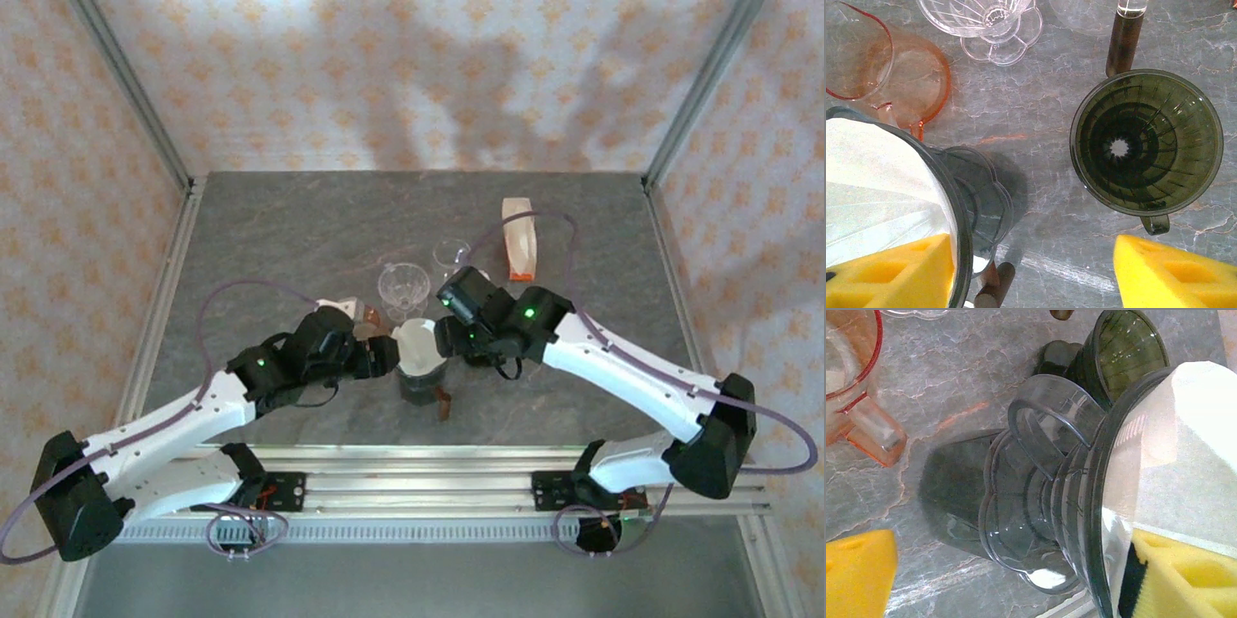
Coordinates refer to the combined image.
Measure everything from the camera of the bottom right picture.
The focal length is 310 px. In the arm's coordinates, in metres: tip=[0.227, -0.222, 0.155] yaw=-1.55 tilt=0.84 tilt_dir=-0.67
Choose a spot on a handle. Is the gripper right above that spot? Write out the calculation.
Handle: pixel (878, 431)
Spot straight below the gripper: (880, 509)
Gap right in the image ≈ -0.020 m
Gap up in the image ≈ 0.043 m
Image right, in the arm's axes = (cos(yaw), sin(yaw)) = (cos(-1.55), sin(-1.55)) = (0.021, -1.000)
Image up, in the arm's axes = (-sin(yaw), cos(yaw)) = (1.000, 0.021)
Move = gap right × image right + gap up × image up = -0.020 × (0.021, -1.000) + 0.043 × (1.000, 0.021) = (0.043, 0.021) m
Goal = tip + move = (0.227, -0.222) + (0.043, 0.021) = (0.270, -0.201) m
Distance to move = √(0.043² + 0.021²) = 0.048 m
Lined up (within 0.02 m)? 0.048 ≥ 0.02, so no
